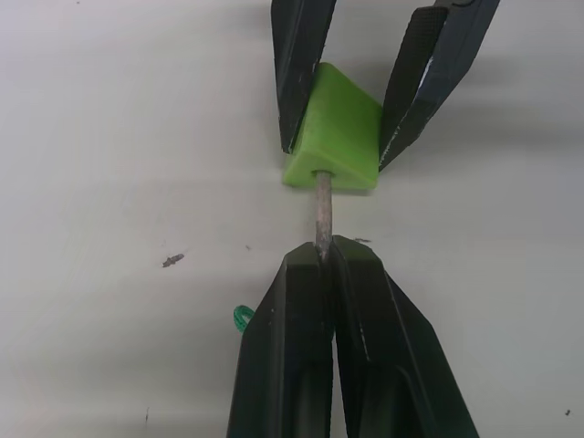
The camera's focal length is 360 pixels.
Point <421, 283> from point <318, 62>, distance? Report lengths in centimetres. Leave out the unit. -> 7.2
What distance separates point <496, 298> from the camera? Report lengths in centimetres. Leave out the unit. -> 10.8
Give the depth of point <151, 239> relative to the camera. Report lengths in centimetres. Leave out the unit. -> 12.2
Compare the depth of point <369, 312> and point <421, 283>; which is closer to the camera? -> point <369, 312>
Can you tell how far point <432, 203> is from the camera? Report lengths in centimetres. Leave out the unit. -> 11.9
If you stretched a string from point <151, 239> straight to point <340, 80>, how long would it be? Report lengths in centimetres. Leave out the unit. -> 8.1
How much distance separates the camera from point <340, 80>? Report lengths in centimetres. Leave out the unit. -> 11.0
